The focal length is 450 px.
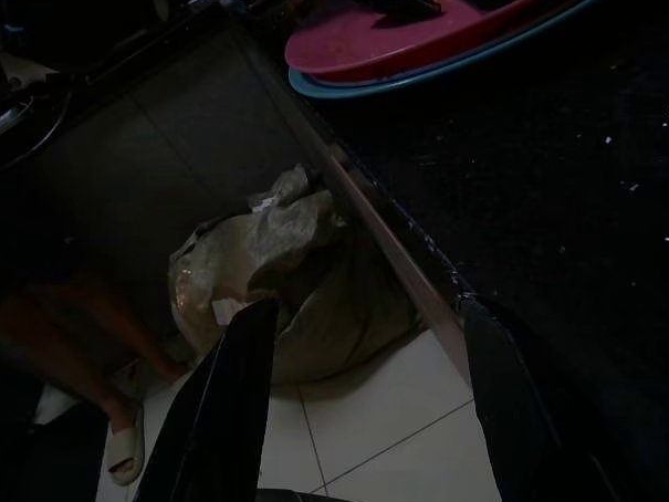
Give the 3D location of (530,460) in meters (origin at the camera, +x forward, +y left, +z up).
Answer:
(0.072, -0.031, -0.034)

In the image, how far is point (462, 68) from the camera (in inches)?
7.93

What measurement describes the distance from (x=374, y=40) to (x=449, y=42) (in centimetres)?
7.7

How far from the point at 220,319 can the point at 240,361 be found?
2.966 ft

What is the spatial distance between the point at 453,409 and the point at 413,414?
3.59 inches

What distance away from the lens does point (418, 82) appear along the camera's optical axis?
0.632ft

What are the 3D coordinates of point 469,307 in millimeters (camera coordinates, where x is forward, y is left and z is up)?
(109, -33, -14)

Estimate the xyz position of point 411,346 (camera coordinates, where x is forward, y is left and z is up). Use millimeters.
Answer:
(1128, -196, -240)

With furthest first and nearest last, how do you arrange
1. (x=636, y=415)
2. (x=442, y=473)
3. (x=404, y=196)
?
(x=442, y=473) → (x=404, y=196) → (x=636, y=415)

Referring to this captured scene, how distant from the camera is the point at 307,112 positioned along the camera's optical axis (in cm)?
25.7

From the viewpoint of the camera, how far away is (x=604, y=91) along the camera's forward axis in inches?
6.17

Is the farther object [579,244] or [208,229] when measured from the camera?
[208,229]

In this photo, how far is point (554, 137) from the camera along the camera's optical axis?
0.153m

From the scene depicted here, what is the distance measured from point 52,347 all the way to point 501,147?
1.308m

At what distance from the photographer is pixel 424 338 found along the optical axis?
1130 mm

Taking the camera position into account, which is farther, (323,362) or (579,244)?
(323,362)

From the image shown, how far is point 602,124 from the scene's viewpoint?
148 millimetres

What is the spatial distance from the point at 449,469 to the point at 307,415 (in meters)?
0.376

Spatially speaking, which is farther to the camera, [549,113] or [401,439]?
[401,439]

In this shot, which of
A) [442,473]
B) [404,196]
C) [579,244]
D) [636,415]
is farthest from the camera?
[442,473]

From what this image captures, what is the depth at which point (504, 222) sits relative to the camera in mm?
139

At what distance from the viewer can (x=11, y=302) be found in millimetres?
1063

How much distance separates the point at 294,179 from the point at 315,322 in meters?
0.320
